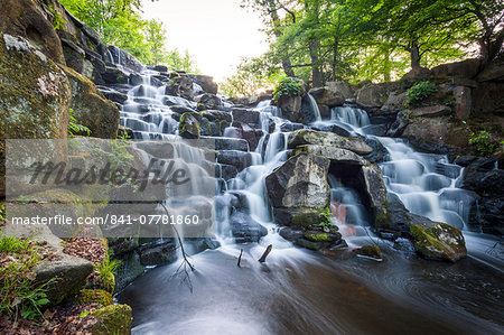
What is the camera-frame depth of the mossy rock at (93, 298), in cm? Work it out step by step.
Edge pixels: (78, 296), (113, 300)
Actual size parallel to the image plane ≈ 35.7 cm
Size in pixels = √((113 − 78)² + (300 − 296)²) = 35 px
Focal length ≈ 200 px
Distance = focal length × actual size ÷ size in pixels = 200 × 35.7 ÷ 35 = 204.0 cm
